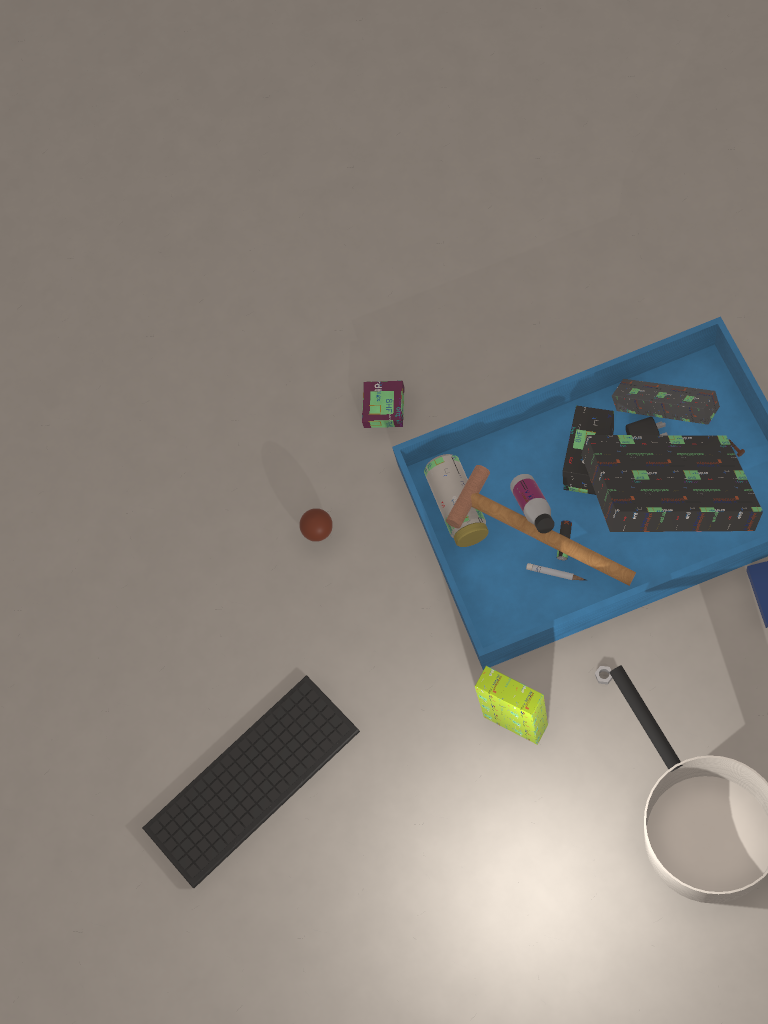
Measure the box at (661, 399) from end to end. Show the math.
Actual size ≈ 18.0 cm
Edge pixels: (613, 393), (718, 408)
Size in pixels = √((718 - 613)² + (408 - 393)²) = 106 px
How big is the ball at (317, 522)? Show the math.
Actual size ≈ 5.6 cm
Edge pixels: (304, 536), (327, 513)
Size in pixels = √((327 - 304)² + (536 - 513)²) = 33 px
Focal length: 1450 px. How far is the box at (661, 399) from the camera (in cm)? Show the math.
Depth = focal length · actual size / size in pixels = 1450 · 18.0 / 106 = 246.2 cm
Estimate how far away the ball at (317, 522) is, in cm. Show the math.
Depth = focal length · actual size / size in pixels = 1450 · 5.6 / 33 = 246.1 cm
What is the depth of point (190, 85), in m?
2.919
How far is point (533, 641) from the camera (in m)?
2.326
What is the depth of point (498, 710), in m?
2.229
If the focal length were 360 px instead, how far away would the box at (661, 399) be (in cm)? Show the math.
Depth = focal length · actual size / size in pixels = 360 · 18.0 / 106 = 61.1 cm
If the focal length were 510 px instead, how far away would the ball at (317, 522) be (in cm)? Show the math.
Depth = focal length · actual size / size in pixels = 510 · 5.6 / 33 = 86.5 cm
